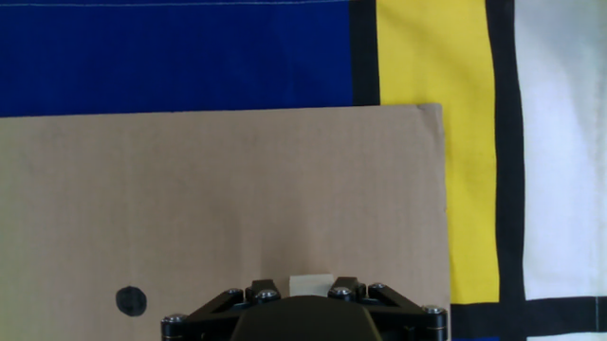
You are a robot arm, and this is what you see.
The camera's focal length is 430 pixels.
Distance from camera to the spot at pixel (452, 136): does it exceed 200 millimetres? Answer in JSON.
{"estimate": true}
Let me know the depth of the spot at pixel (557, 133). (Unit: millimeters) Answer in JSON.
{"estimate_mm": 322}
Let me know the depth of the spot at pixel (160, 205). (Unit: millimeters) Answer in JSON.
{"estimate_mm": 311}
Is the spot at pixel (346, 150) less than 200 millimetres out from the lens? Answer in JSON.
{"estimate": false}
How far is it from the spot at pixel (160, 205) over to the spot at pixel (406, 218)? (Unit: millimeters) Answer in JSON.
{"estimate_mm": 180}
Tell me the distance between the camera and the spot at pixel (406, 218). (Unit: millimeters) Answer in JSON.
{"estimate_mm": 317}
